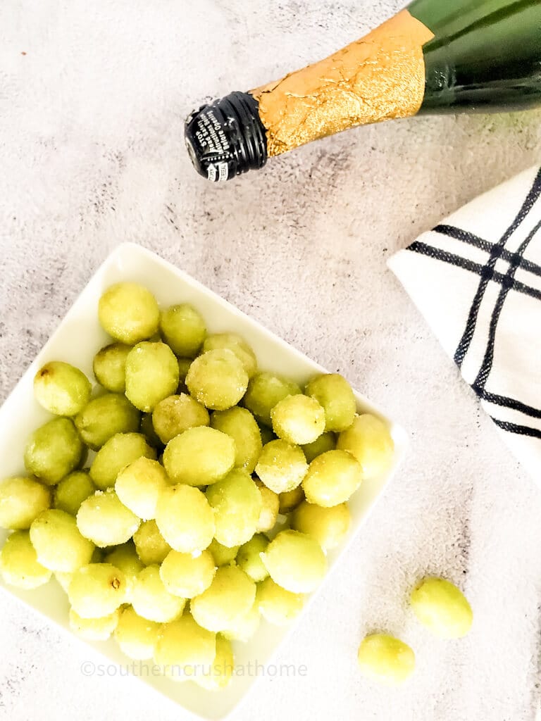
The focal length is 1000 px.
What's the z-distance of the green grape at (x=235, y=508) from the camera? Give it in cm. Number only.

36.3

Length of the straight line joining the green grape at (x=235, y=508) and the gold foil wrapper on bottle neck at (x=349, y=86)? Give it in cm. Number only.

17.3

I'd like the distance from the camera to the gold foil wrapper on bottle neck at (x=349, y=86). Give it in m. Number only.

0.400

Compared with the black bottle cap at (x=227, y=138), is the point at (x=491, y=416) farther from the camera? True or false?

true

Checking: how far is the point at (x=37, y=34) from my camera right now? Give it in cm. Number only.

46.7

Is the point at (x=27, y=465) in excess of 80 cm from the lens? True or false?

false

